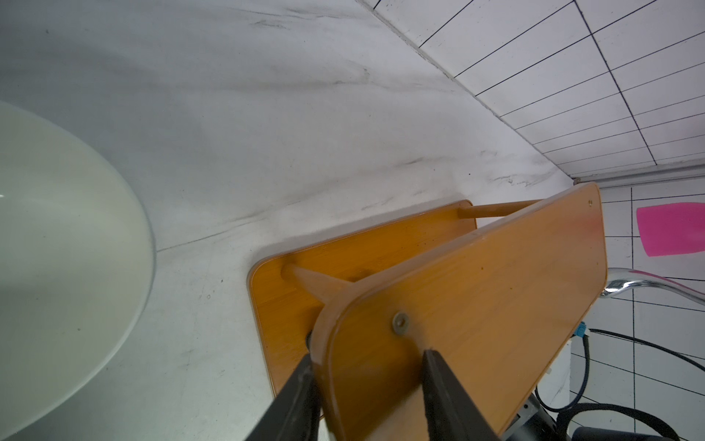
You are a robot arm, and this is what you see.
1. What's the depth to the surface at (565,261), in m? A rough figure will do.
I'd say 0.18 meters.
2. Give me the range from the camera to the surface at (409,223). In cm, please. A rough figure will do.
About 28 centimeters.
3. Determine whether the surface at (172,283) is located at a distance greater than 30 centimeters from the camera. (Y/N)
N
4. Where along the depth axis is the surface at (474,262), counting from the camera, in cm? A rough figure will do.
Looks like 11 centimeters.
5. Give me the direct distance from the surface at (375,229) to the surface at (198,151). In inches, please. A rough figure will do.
Best guess: 6 inches.
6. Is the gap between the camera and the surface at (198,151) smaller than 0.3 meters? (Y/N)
Y
